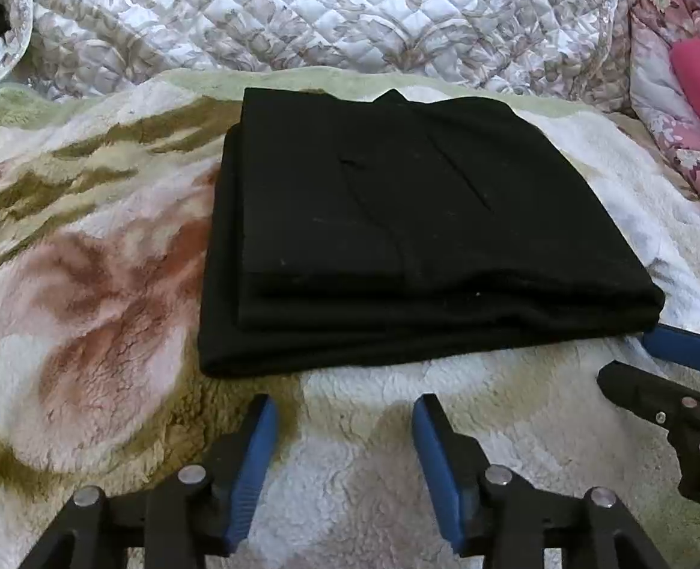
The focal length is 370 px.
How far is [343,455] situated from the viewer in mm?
110

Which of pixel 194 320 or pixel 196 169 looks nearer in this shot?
pixel 194 320

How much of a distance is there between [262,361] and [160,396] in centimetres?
4.4

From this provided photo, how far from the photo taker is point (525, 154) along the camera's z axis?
0.202 metres

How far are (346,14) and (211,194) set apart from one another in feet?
0.941

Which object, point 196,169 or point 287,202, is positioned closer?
point 287,202

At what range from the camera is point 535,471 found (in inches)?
4.18

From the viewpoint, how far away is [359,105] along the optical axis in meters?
0.213

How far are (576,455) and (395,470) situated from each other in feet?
0.236

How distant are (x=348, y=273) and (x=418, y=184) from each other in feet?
0.263

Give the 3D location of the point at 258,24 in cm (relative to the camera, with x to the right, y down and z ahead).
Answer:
(-9.5, -28.2, 31.7)

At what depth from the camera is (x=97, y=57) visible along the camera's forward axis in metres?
0.289

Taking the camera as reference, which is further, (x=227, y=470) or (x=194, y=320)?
(x=194, y=320)

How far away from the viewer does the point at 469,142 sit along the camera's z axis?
20.8cm

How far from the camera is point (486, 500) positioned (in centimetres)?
6.8

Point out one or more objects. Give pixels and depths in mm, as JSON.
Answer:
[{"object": "black pants", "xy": [407, 230], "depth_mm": 135}, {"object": "fluffy floral blanket", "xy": [65, 303], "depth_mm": 146}]

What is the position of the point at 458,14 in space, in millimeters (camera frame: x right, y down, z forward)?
(126, -315, 330)

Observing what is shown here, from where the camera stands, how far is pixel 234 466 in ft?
0.254
